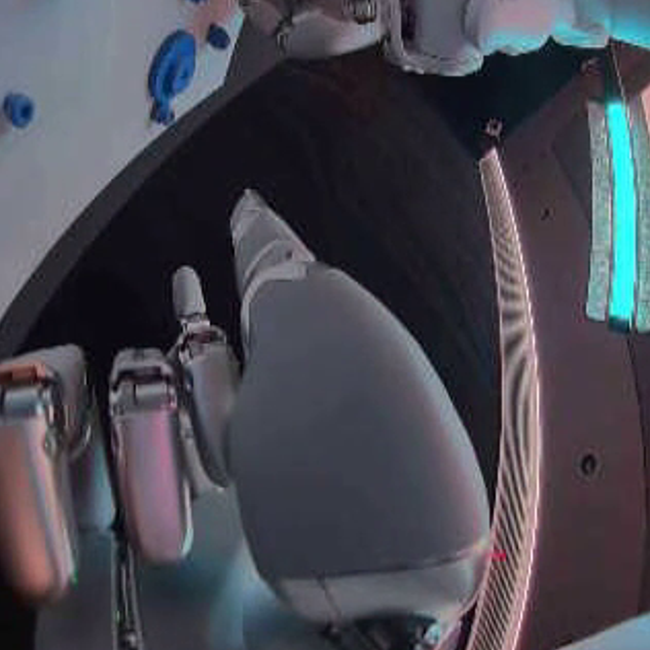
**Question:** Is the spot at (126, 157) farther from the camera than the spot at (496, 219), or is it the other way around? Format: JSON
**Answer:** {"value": "spot at (496, 219)"}

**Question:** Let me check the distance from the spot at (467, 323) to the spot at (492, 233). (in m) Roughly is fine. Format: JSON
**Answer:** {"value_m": 1.0}

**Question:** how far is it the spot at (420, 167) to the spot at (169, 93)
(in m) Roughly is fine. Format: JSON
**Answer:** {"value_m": 1.6}

